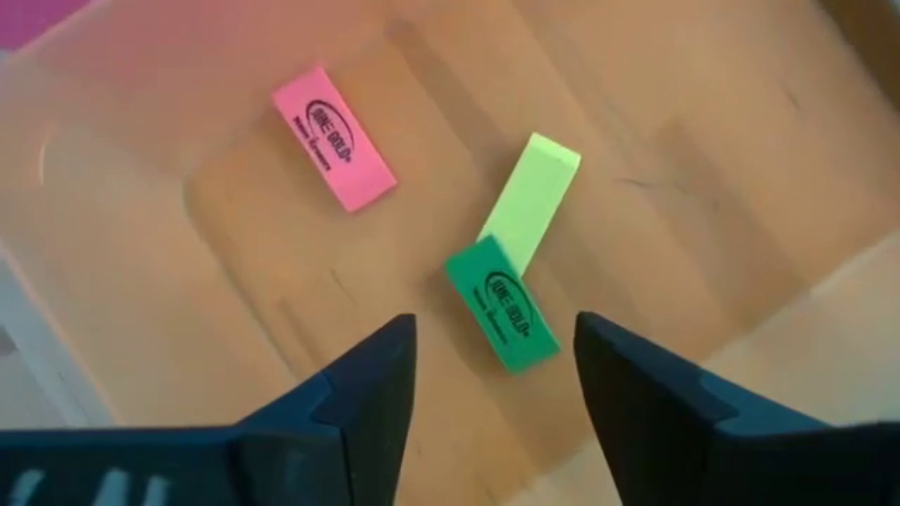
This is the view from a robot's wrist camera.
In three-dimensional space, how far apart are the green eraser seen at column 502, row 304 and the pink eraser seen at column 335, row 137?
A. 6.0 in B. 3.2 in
B.
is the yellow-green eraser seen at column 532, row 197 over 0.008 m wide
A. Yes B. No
A.
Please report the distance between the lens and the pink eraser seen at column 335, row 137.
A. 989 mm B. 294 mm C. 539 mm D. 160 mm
D.
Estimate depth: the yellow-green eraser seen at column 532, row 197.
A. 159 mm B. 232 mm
A.
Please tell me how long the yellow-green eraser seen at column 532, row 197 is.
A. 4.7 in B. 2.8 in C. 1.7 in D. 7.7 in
C.
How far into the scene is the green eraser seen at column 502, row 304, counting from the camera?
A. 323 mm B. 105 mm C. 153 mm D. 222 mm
C.
